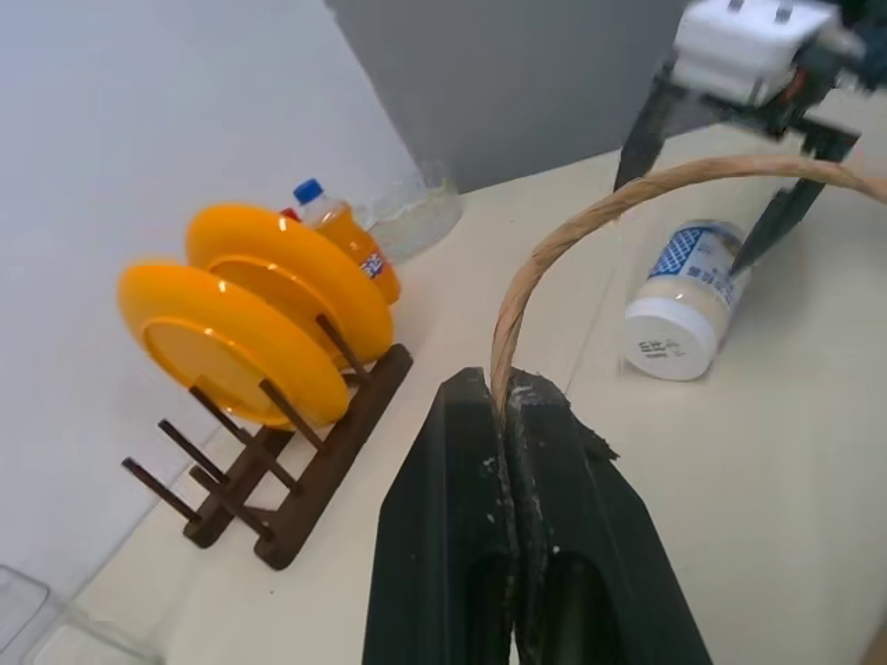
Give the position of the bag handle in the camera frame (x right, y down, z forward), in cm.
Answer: (3.5, -2.5, 8.5)
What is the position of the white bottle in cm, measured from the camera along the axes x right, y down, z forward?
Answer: (13.1, -1.2, 30.1)
